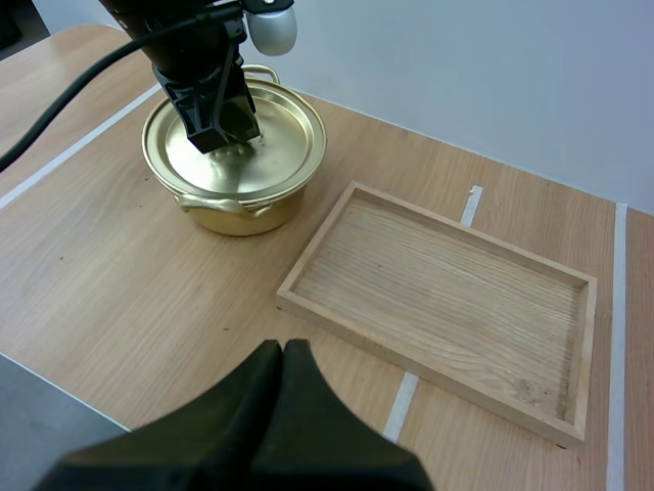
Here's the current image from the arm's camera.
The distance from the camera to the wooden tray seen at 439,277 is 38 cm.
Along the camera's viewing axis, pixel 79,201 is 41 cm out.
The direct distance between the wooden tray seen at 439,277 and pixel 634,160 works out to 26 cm.
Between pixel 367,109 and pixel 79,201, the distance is 36 cm.
